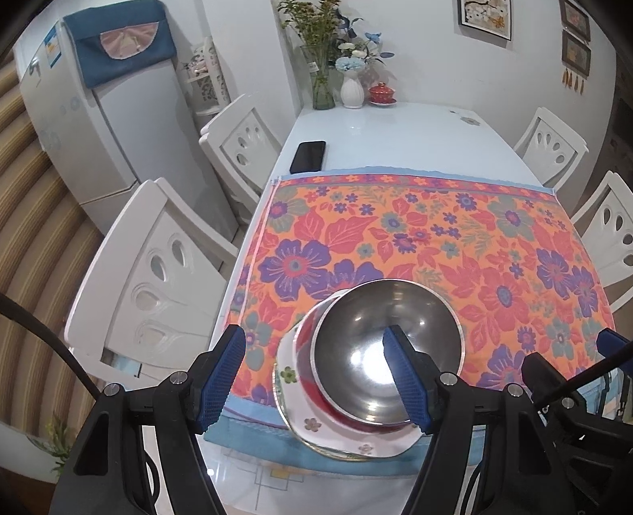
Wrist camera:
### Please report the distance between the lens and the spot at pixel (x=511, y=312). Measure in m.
That's 0.284 metres.

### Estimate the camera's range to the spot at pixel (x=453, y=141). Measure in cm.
I'd estimate 62.8 centimetres.

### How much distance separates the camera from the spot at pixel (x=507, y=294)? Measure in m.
0.303 metres or so.

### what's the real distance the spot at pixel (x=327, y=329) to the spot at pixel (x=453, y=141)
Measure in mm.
736 millimetres

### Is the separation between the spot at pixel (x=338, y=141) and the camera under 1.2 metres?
yes

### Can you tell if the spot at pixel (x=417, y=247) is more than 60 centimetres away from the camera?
no

